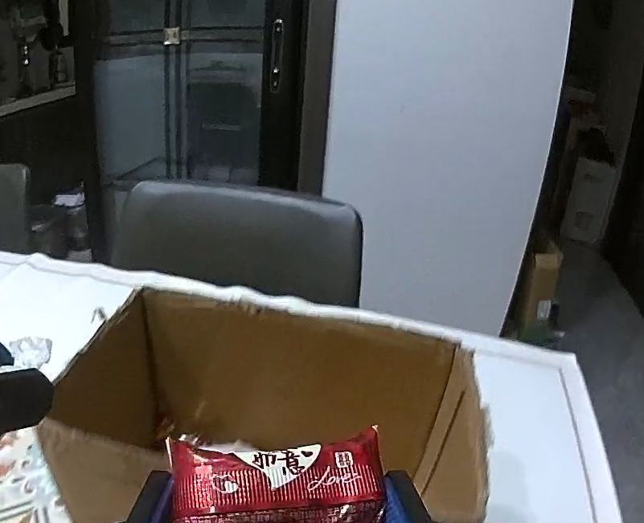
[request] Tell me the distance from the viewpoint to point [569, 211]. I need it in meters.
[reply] Maybe 3.161 m.
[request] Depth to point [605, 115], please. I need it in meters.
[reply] Approximately 3.054 m.
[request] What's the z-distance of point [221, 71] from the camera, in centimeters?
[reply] Its depth is about 140.1 cm.
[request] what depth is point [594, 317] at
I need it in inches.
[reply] Approximately 88.6 in.
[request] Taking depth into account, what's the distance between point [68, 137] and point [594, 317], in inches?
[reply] Just about 114.0 in.
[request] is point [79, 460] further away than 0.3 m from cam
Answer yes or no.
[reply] no
